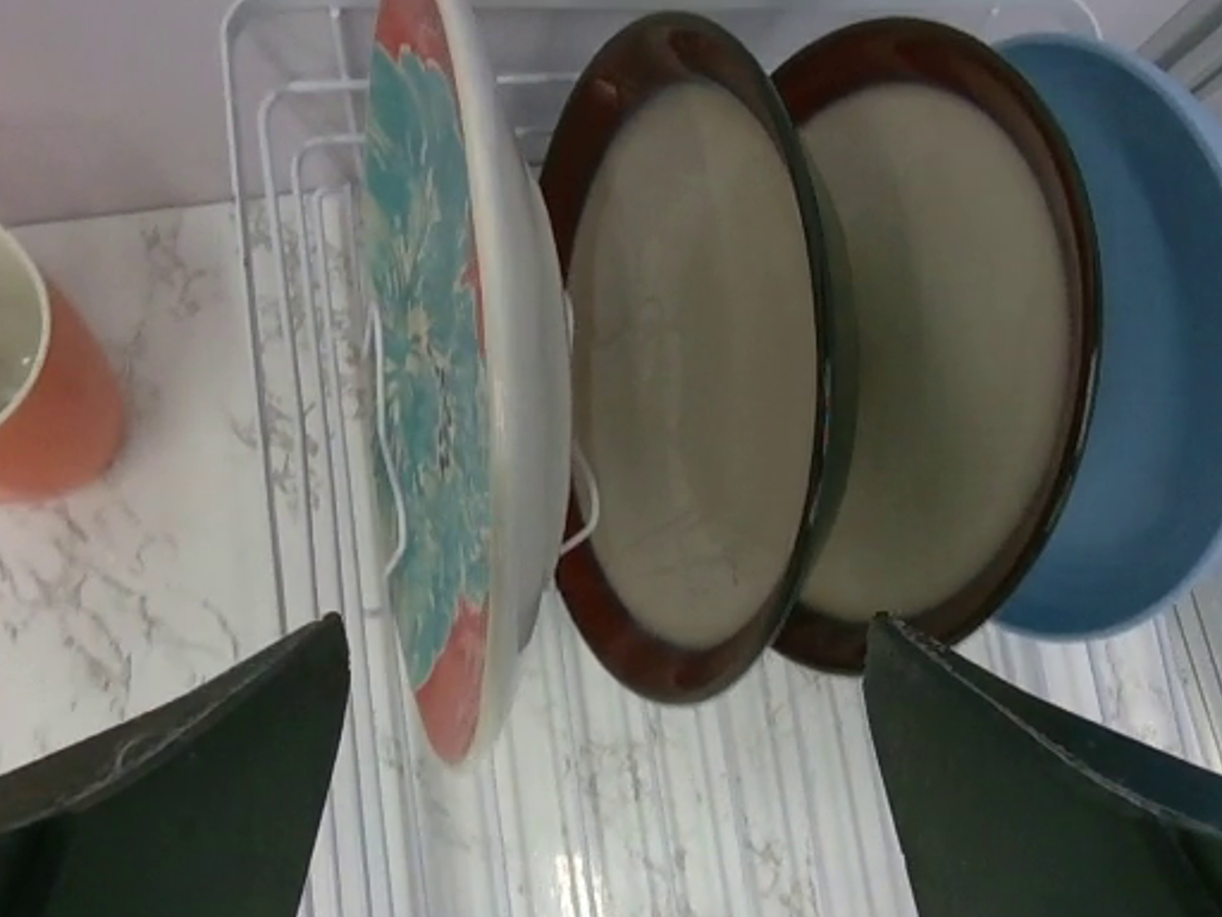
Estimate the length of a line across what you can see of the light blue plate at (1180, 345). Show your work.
Real size ≈ 15.6 cm
Edge pixels: (1142, 620), (1145, 61)
Size in pixels = √((1145 - 1142)² + (620 - 61)²) = 559 px
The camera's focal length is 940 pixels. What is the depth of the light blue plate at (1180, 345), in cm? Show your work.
Distance = focal length · real size / size in pixels = 940 · 15.6 / 559 = 26.2 cm
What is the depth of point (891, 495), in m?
0.29
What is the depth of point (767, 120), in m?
0.22
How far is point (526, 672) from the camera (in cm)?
37.5
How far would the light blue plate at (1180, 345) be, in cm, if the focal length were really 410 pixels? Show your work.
Distance = focal length · real size / size in pixels = 410 · 15.6 / 559 = 11.4 cm
